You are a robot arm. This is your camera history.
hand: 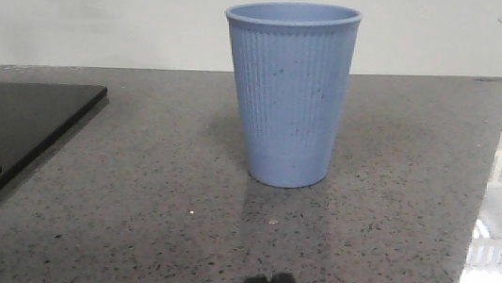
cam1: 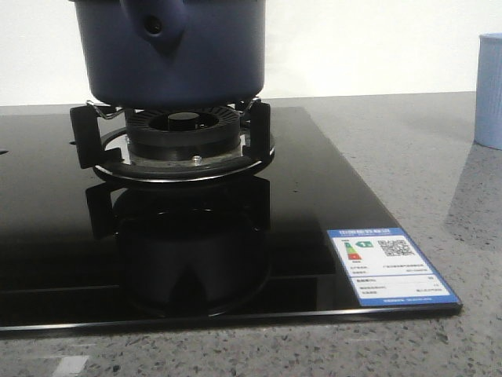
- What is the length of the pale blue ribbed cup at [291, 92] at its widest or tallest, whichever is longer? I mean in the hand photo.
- 125mm
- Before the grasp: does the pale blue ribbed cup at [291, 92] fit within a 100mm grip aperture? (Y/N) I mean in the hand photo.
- Y
